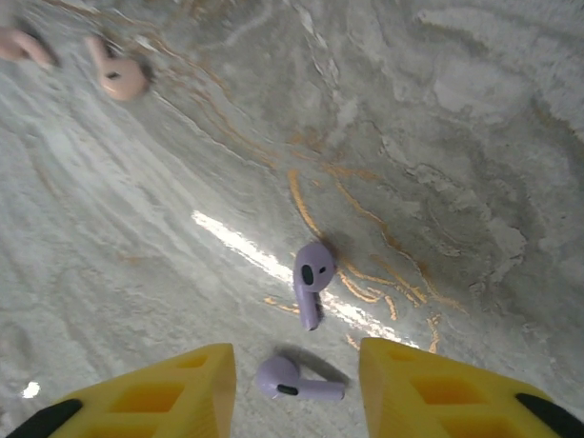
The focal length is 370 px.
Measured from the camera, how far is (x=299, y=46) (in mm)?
119

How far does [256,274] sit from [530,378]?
0.094m

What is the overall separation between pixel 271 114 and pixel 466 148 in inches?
2.45

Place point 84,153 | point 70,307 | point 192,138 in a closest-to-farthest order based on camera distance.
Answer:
point 192,138 → point 84,153 → point 70,307

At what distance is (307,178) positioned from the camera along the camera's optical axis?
0.413 ft

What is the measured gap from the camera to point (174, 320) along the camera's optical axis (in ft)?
0.530

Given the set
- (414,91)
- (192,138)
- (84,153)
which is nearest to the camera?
(414,91)

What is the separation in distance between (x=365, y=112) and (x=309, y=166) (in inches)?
0.98

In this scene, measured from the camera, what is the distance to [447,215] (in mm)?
111

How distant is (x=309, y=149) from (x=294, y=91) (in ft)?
0.064

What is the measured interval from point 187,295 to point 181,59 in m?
0.093

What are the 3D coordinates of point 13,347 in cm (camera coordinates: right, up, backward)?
(-16.1, -7.4, -21.5)

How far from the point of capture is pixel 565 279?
10.2 centimetres

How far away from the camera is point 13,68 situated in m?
0.171

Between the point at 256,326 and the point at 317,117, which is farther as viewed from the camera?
the point at 256,326

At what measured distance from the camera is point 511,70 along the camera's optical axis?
3.86 inches

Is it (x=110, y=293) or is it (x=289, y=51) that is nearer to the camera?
(x=289, y=51)

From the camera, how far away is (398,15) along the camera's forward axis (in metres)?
0.106

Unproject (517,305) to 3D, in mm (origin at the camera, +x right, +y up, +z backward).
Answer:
(66, -25, -108)

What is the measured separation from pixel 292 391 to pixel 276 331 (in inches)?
0.88

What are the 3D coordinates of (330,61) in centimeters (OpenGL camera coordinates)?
(1.2, 4.9, -11.6)

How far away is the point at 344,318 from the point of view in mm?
130
